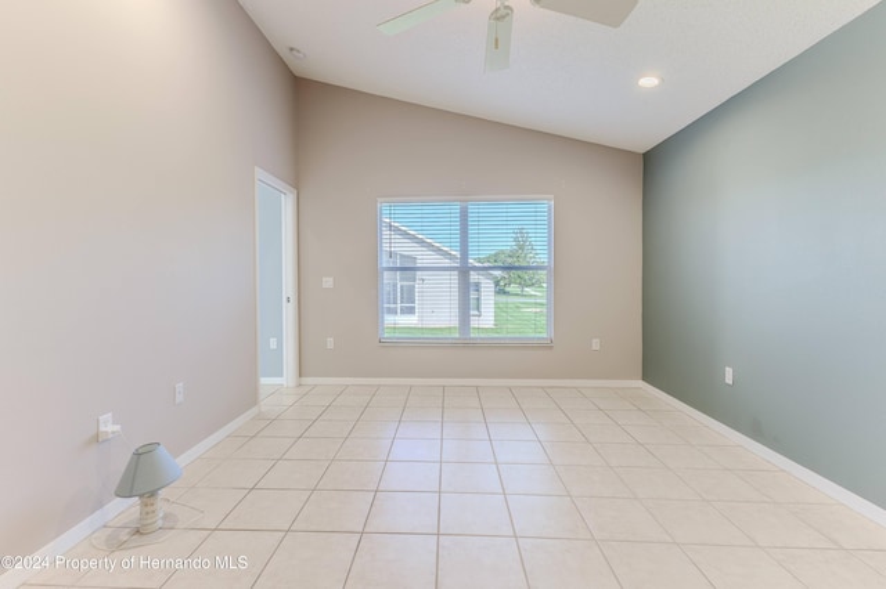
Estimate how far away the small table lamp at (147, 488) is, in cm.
168.6
